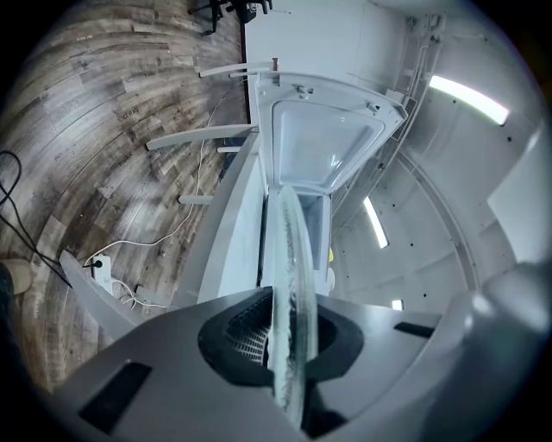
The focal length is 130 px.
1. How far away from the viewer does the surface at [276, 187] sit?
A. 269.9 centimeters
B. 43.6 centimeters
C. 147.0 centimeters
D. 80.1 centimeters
B
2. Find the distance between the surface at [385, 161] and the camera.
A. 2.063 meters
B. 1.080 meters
A
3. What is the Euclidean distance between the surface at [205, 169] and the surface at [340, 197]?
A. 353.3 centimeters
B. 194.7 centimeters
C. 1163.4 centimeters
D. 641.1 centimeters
A
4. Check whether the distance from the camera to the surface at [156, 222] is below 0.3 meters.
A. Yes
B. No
B
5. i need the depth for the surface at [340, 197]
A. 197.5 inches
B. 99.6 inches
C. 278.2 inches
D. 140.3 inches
D
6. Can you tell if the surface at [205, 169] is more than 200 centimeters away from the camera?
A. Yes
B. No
B
